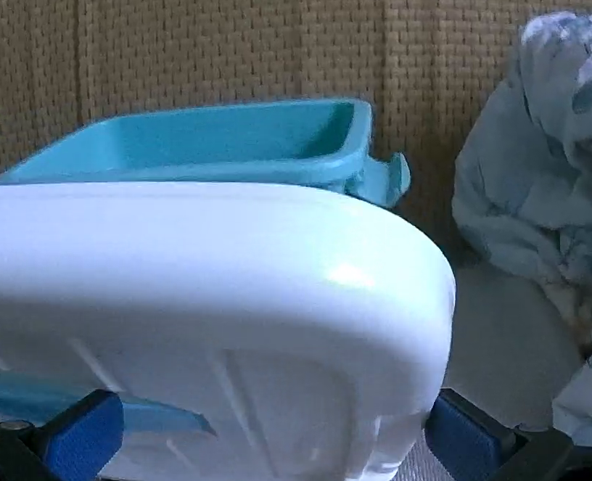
Which has the lower depth value, pixel (x=22, y=23) or the teal tray located at (x=212, y=150)?
Answer:
the teal tray located at (x=212, y=150)
is the camera less than 0.053 m away from pixel (x=430, y=421)
Answer:
no
Could you tell me how far apart pixel (x=247, y=38) and pixel (x=430, y=421) really are?
Answer:
0.488 m
Along the viewing direction, how far away is pixel (x=363, y=50)?
Answer:
0.520 m
